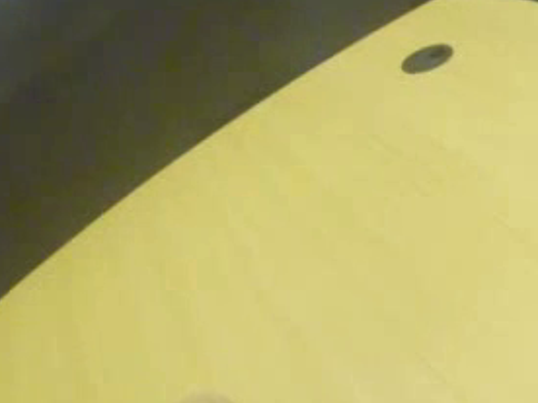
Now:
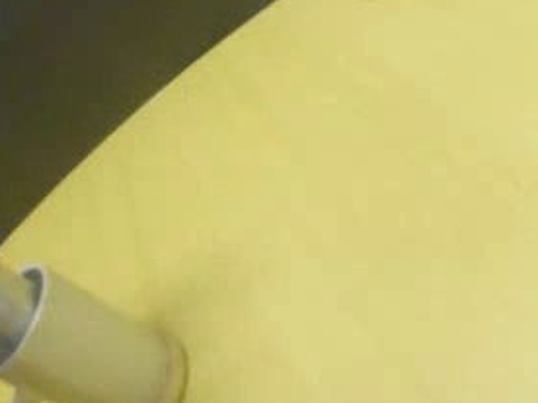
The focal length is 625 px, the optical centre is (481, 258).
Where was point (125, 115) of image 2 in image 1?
[149, 167]
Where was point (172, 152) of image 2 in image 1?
[203, 207]
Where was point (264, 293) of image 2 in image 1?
[315, 346]
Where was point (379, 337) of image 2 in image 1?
[444, 391]
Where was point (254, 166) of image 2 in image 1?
[297, 225]
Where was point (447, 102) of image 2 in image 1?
[498, 175]
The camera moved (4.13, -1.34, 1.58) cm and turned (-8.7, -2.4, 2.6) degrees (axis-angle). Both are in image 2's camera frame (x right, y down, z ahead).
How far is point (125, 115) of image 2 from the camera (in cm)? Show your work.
Same point in image 1: (149, 167)
Lens distortion: too large to triangulate
Estimated depth ≈ 58.2 cm
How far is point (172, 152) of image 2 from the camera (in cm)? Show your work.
Same point in image 1: (203, 207)
Lens distortion: too large to triangulate
Estimated depth ≈ 47.5 cm
